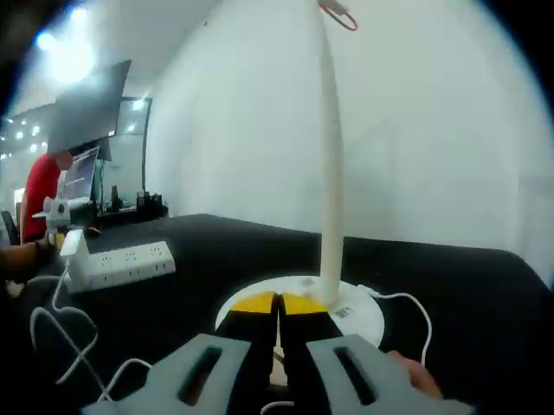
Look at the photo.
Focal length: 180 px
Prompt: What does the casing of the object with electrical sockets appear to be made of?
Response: It appears to be plastic.

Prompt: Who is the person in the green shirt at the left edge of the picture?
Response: The shirt is red, not green; the person's identity is not evident.

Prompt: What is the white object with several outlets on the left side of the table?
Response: A power strip.

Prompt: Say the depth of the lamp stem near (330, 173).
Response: About 13.2 cm.

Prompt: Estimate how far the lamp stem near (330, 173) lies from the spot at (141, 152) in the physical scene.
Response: Just about 282.1 cm.

